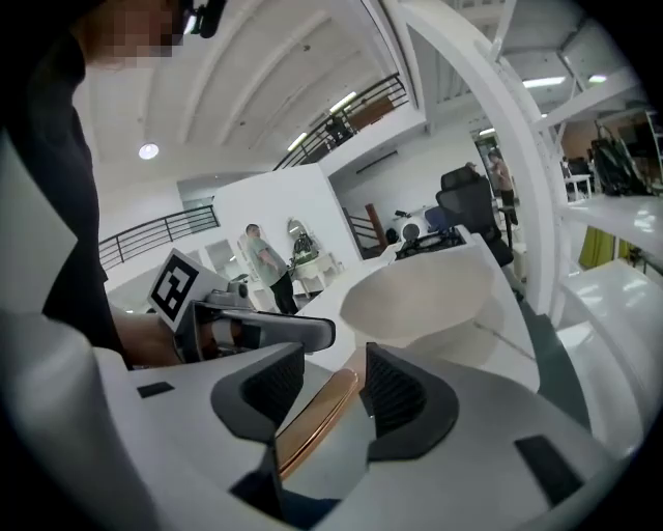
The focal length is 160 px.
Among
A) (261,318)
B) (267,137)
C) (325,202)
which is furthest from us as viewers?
(267,137)

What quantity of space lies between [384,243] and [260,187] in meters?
2.828

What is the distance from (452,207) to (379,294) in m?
1.419

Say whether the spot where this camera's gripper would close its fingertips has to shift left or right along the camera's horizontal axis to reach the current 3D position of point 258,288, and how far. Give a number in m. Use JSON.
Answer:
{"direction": "left", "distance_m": 1.914}

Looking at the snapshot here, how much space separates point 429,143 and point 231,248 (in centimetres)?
613.2

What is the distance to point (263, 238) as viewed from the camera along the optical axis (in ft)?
10.522

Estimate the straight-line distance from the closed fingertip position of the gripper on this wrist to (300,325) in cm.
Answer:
3.3

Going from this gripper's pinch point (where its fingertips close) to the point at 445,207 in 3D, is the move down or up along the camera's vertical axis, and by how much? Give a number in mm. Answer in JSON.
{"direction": "up", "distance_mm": 616}

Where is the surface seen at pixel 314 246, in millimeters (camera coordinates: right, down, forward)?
(-286, -325, 2400)

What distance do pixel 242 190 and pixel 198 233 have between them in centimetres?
221.8

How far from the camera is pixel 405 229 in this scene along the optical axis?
4.789ft

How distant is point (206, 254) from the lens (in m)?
3.855

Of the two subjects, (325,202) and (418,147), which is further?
(418,147)

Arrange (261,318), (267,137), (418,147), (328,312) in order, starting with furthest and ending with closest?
(267,137) > (418,147) > (328,312) > (261,318)

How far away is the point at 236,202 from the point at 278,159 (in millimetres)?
4878

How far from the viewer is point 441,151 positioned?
2.843 meters

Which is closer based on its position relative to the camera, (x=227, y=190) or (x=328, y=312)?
(x=328, y=312)

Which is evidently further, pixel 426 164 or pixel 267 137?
pixel 267 137

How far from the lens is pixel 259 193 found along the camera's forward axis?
9.180ft

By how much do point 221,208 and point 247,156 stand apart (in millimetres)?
3429

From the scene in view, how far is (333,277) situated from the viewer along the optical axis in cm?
248.5

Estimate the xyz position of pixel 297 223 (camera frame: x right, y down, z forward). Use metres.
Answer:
(-0.598, -0.747, 2.583)

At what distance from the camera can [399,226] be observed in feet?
13.013

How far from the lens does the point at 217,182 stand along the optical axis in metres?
5.094

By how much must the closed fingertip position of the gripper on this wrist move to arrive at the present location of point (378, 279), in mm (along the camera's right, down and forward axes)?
(133, -19, 315)

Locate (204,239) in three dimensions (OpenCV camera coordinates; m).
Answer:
(-3.840, -0.848, 3.893)

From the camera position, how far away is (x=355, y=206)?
177.79 inches
